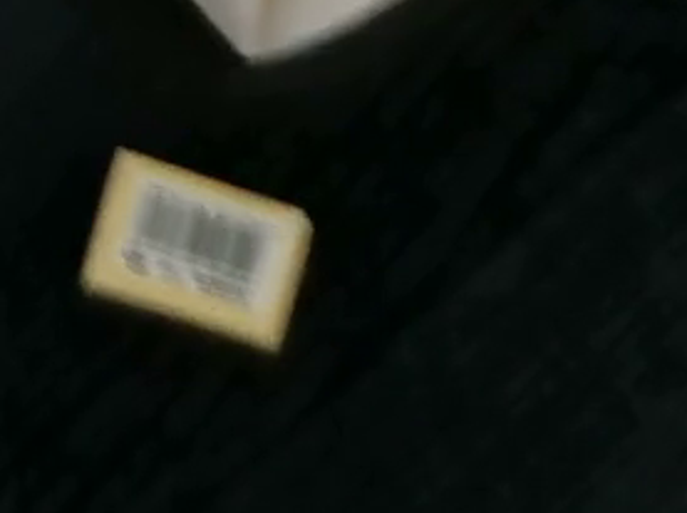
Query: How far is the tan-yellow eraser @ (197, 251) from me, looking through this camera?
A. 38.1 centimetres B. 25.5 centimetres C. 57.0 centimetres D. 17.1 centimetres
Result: B. 25.5 centimetres
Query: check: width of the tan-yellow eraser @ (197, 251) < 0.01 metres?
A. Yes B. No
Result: B. No
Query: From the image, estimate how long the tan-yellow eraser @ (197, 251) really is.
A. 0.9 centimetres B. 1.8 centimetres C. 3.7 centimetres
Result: C. 3.7 centimetres
